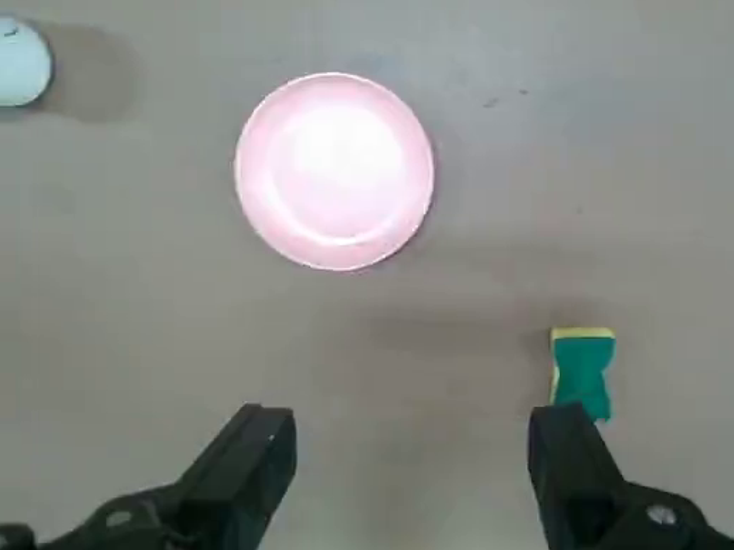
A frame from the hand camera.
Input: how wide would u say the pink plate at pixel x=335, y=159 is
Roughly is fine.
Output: approx. 20 centimetres
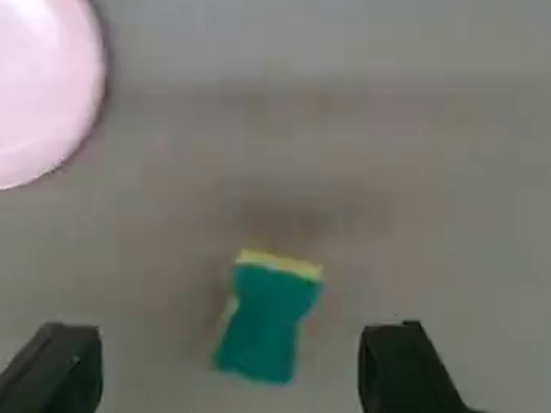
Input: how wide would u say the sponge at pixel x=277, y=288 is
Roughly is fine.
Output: approx. 6 centimetres
